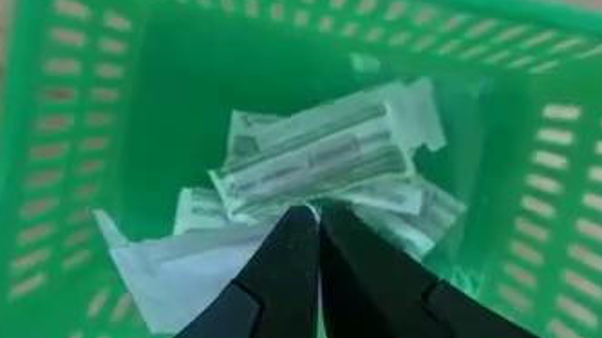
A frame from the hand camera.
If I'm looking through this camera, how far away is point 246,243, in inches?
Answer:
7.0 in
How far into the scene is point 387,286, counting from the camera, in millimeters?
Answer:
77 mm
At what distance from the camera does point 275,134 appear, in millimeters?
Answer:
175 mm
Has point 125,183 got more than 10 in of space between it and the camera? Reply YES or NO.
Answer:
NO
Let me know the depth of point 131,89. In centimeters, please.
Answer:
17.9 cm
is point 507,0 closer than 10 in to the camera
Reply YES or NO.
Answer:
YES
